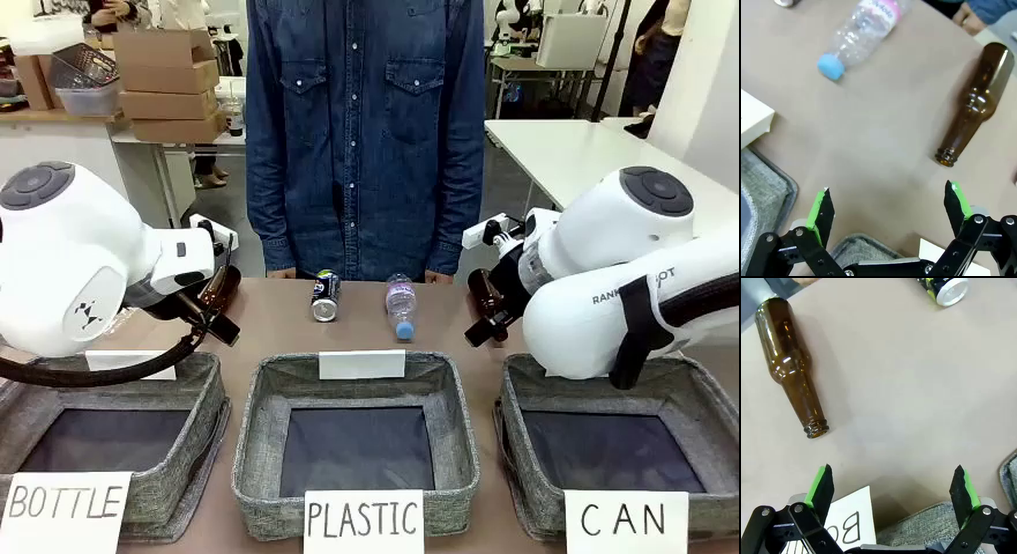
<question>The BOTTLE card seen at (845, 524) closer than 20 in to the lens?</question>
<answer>yes</answer>
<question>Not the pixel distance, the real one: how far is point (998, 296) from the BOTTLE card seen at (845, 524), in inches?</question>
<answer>13.5 in</answer>
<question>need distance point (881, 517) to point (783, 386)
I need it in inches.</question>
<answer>7.4 in</answer>
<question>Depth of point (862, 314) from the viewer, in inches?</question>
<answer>10.4 in</answer>
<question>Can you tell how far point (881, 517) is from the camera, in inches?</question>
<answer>9.2 in</answer>
